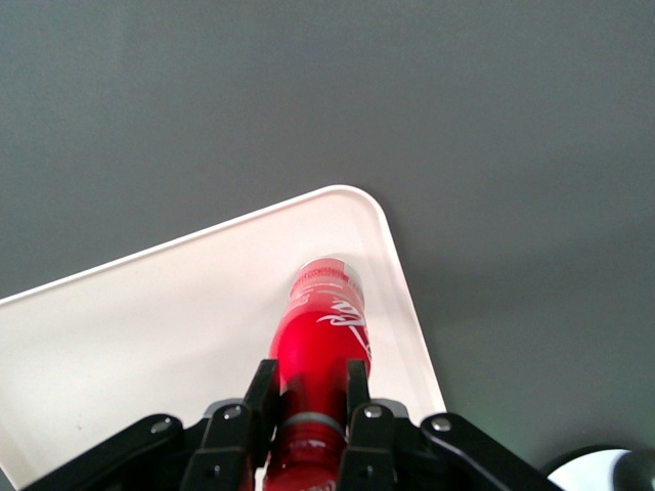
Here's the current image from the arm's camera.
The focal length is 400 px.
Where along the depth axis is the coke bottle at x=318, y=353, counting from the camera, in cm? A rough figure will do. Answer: 15
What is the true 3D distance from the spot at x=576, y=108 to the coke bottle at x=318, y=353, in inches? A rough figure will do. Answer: 10
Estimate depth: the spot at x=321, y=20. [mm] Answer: 254
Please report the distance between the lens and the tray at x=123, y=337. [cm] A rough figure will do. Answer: 31
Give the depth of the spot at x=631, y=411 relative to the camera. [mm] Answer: 352
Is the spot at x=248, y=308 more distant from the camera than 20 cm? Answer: yes
